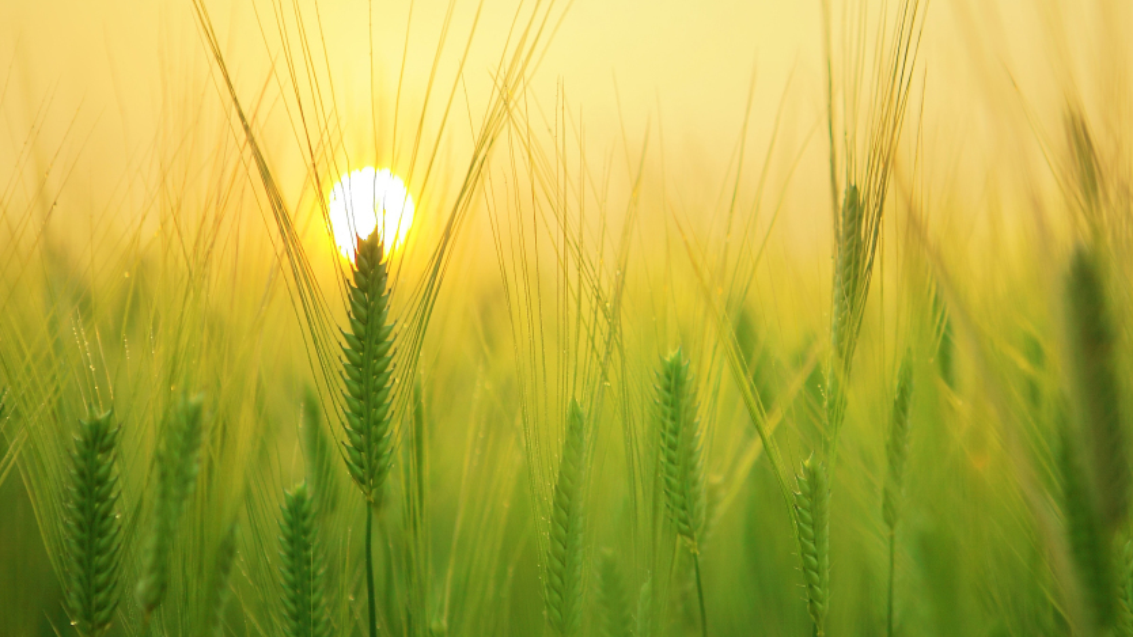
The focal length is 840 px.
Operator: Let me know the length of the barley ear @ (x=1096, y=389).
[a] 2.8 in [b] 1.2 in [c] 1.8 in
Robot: a
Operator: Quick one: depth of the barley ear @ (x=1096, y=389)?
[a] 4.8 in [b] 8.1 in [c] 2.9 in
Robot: b
